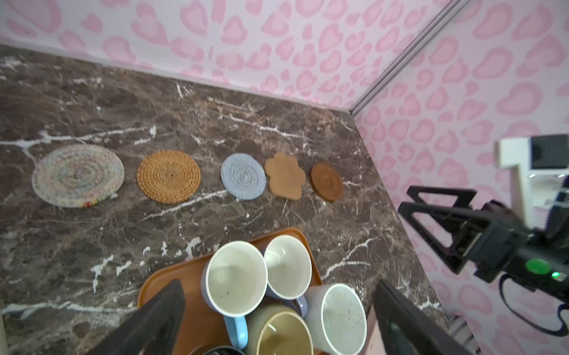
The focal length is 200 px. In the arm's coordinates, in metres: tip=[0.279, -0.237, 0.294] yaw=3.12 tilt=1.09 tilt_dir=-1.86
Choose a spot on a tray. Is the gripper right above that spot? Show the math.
Tray: pixel (202, 332)
Where the gripper would land: (192, 307)
Gap right in the picture ≈ 0.020 m
Gap up in the picture ≈ -0.030 m
Picture right, in the arm's axes = (cos(yaw), sin(yaw)) = (cos(3.12), sin(3.12)) = (-1.000, 0.022)
Picture up, in the arm's axes = (-sin(yaw), cos(yaw)) = (-0.022, -1.000)
Move = gap right * picture right + gap up * picture up = 0.020 * (-1.000, 0.022) + (-0.030) * (-0.022, -1.000) = (-0.019, 0.030) m
Goal = tip + move = (0.279, -0.237) + (-0.019, 0.030) = (0.260, -0.207) m
Length of the move = sqrt((-0.019)^2 + 0.030^2) = 0.036 m
Lined up (within 0.02 m)? 0.036 >= 0.02, so no
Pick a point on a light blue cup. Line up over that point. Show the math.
Light blue cup: pixel (236, 274)
Where the gripper would land: (192, 307)
Gap right in the picture ≈ 0.053 m
Gap up in the picture ≈ 0.042 m
Picture right, in the arm's axes = (cos(yaw), sin(yaw)) = (cos(3.12), sin(3.12)) = (-1.000, 0.022)
Picture up, in the arm's axes = (-sin(yaw), cos(yaw)) = (-0.022, -1.000)
Move = gap right * picture right + gap up * picture up = 0.053 * (-1.000, 0.022) + 0.042 * (-0.022, -1.000) = (-0.054, -0.041) m
Goal = tip + move = (0.279, -0.237) + (-0.054, -0.041) = (0.225, -0.278) m
Length of the move = sqrt((-0.054)^2 + (-0.041)^2) = 0.068 m
Already lined up (within 0.02 m)? 0.068 >= 0.02, so no
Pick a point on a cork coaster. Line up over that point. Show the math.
Cork coaster: pixel (169, 175)
Where the gripper would land: (192, 307)
Gap right in the picture ≈ -0.083 m
Gap up in the picture ≈ 0.200 m
Picture right, in the arm's axes = (cos(yaw), sin(yaw)) = (cos(3.12), sin(3.12)) = (-1.000, 0.022)
Picture up, in the arm's axes = (-sin(yaw), cos(yaw)) = (-0.022, -1.000)
Move = gap right * picture right + gap up * picture up = -0.083 * (-1.000, 0.022) + 0.200 * (-0.022, -1.000) = (0.079, -0.202) m
Goal = tip + move = (0.279, -0.237) + (0.079, -0.202) = (0.358, -0.439) m
Length of the move = sqrt(0.079^2 + (-0.202)^2) = 0.217 m
Already lined up (within 0.02 m)? 0.217 >= 0.02, so no
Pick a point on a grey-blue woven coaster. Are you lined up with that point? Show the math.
Grey-blue woven coaster: pixel (244, 179)
Where the gripper would land: (192, 307)
Gap right in the picture ≈ 0.060 m
Gap up in the picture ≈ 0.228 m
Picture right, in the arm's axes = (cos(yaw), sin(yaw)) = (cos(3.12), sin(3.12)) = (-1.000, 0.022)
Picture up, in the arm's axes = (-sin(yaw), cos(yaw)) = (-0.022, -1.000)
Move = gap right * picture right + gap up * picture up = 0.060 * (-1.000, 0.022) + 0.228 * (-0.022, -1.000) = (-0.065, -0.227) m
Goal = tip + move = (0.279, -0.237) + (-0.065, -0.227) = (0.214, -0.464) m
Length of the move = sqrt((-0.065)^2 + (-0.227)^2) = 0.236 m
Lined up (within 0.02 m)? 0.236 >= 0.02, so no
